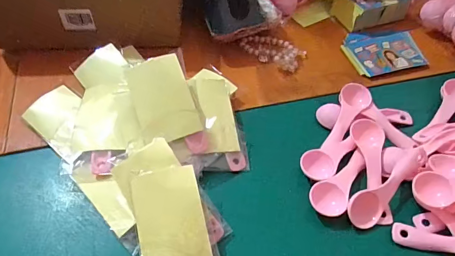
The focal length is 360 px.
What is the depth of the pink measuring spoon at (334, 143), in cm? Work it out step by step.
Opposite edges: (366, 87), (311, 179)
True size across the view ≈ 12.1 cm
Apparent size = √((366 - 311)² + (179 - 87)²) = 107 px
Depth = focal length · true size / apparent size = 360 · 12.1 / 107 = 40.7 cm
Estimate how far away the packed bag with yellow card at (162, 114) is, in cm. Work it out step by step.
Opposite edges: (150, 58), (184, 162)
True size across the view ≈ 11.4 cm
Apparent size = √((184 - 150)² + (162 - 58)²) = 109 px
Depth = focal length · true size / apparent size = 360 · 11.4 / 109 = 37.7 cm
